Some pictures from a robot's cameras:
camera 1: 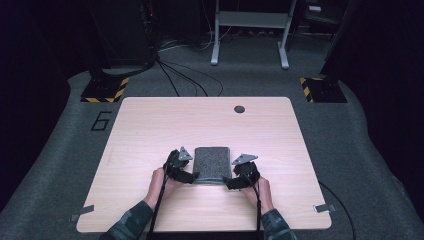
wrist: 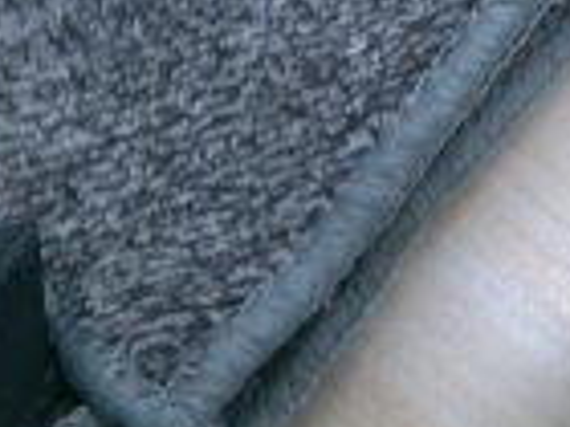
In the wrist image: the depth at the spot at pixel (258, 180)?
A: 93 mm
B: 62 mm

A: 93 mm

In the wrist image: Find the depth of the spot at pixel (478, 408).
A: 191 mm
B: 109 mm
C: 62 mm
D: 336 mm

B: 109 mm

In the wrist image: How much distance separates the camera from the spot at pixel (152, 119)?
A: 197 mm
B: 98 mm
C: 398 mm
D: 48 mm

B: 98 mm

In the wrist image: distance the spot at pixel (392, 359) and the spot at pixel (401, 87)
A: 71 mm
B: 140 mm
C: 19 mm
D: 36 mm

D: 36 mm

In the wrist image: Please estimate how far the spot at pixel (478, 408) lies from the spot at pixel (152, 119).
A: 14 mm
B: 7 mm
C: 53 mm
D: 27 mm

C: 53 mm

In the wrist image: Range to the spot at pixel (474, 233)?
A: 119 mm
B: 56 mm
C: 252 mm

A: 119 mm

